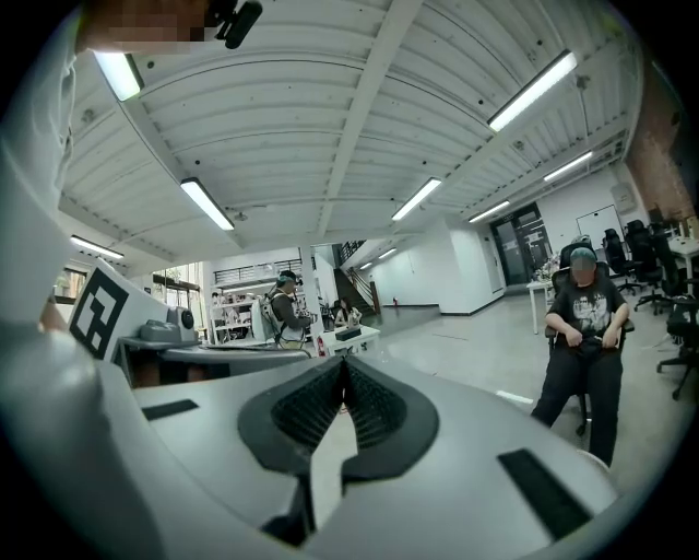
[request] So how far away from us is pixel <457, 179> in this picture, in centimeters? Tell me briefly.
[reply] The range from the camera to pixel <457, 179> is 224.6cm.
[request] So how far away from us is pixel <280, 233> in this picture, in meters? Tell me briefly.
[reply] The estimated depth of pixel <280, 233> from the camera is 3.548m.
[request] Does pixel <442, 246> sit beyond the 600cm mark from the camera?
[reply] nope
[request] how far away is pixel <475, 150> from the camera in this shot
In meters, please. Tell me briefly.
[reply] Looking through the camera, pixel <475, 150> is about 1.717m away.
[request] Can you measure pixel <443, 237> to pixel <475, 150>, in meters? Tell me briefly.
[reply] Straight-line distance, pixel <443, 237> to pixel <475, 150>: 2.618m.
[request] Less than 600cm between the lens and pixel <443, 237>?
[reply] yep
